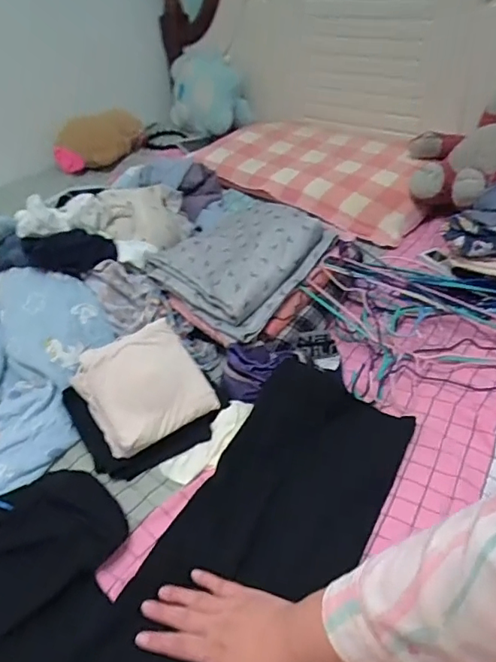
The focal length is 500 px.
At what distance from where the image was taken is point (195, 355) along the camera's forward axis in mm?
854

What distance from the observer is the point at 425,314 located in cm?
87.2

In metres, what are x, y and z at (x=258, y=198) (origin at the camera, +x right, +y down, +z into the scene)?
(0.028, -0.345, 1.308)

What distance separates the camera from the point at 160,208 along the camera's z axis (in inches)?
38.03

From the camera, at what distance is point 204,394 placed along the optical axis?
73.1cm

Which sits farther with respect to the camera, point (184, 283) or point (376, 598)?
point (184, 283)

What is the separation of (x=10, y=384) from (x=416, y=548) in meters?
0.663

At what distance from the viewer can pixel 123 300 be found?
84.1cm

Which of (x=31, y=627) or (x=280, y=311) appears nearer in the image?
(x=31, y=627)

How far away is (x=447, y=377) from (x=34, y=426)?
61.3 cm

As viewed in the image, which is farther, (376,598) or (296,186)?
(296,186)

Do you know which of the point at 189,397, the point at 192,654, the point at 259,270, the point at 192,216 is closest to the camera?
the point at 192,654

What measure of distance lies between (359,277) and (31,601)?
665 mm

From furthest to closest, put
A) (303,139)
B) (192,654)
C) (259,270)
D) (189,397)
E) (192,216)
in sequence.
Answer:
1. (303,139)
2. (192,216)
3. (259,270)
4. (189,397)
5. (192,654)

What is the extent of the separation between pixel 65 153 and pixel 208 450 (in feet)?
3.497

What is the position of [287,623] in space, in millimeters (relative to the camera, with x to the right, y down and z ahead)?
(37, 276, 475)

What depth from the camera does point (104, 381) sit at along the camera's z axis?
70.0 centimetres

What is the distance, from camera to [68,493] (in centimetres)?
62.5

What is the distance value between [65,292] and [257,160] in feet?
2.301

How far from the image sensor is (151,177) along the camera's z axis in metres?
1.149

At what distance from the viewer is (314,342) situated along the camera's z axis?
0.807m

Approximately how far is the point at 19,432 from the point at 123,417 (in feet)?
0.496

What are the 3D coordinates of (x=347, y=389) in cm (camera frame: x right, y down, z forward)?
(15.0, 8.8, 75.6)
